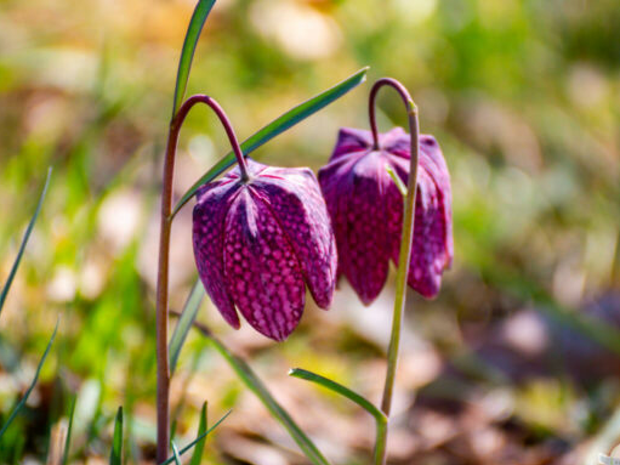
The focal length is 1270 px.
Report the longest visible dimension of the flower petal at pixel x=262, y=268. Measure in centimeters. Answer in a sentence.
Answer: The longest measurement of the flower petal at pixel x=262, y=268 is around 3.6 cm.
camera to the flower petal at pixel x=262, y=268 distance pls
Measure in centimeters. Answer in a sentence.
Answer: The camera sees the flower petal at pixel x=262, y=268 at a depth of 29.6 cm.
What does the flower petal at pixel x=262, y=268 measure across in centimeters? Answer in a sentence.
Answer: Edge to edge, the flower petal at pixel x=262, y=268 spans 1.7 cm.
